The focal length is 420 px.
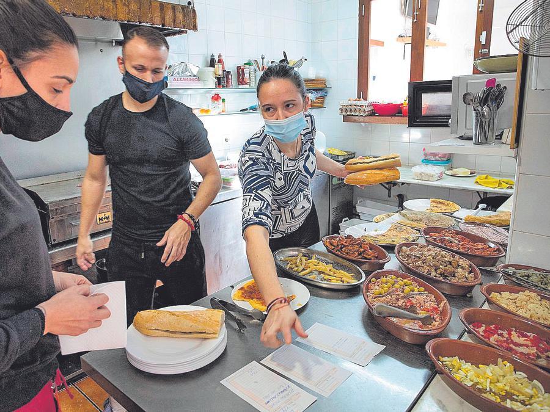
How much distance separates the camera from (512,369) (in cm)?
118

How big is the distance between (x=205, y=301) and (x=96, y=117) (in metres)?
1.14

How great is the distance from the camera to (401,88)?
206 inches

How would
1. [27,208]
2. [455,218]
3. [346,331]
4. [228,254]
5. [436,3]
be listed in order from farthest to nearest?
[436,3] → [228,254] → [455,218] → [346,331] → [27,208]

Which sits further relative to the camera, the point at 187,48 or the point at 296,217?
the point at 187,48

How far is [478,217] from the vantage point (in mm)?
2623

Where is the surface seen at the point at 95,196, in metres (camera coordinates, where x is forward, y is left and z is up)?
(2.21, 0.96, 0.05)

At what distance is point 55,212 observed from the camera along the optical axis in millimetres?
2510

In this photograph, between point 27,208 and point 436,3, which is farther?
point 436,3

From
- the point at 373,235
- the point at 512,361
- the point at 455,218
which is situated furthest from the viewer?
the point at 455,218

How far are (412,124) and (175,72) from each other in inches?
89.3

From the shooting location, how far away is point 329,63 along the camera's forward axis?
5514 mm

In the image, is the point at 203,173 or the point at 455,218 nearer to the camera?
the point at 203,173

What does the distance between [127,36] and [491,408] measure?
2.09 m

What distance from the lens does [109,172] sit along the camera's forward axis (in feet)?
7.52

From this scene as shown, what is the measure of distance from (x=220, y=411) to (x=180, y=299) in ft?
4.17

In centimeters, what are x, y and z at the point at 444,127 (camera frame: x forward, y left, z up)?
(466, -180, 84)

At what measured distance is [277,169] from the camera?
205 centimetres

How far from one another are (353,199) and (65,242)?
12.1ft

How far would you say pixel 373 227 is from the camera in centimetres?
256

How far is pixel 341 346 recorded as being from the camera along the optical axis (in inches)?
54.3

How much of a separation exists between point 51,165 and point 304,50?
3.65 metres

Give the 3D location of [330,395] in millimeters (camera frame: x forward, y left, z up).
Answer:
(1167, -151, -515)
